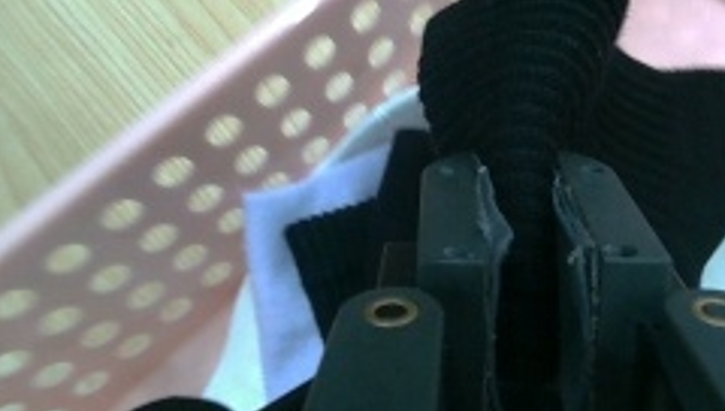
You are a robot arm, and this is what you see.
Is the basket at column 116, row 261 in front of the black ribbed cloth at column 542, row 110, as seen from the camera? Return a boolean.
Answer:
False
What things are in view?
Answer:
Gripper, black ribbed fabric, white cloth, pink basket, wooden surface
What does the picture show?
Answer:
A dark gripper holds black ribbed fabric over a pink perforated basket containing white and black cloth.
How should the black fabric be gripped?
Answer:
Firmly, without snagging the knit
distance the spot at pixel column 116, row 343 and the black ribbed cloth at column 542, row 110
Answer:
5 inches
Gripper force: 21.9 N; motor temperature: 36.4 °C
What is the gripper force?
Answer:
The gripper force is 21.9 N.
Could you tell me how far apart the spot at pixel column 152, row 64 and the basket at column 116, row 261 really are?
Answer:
5 inches
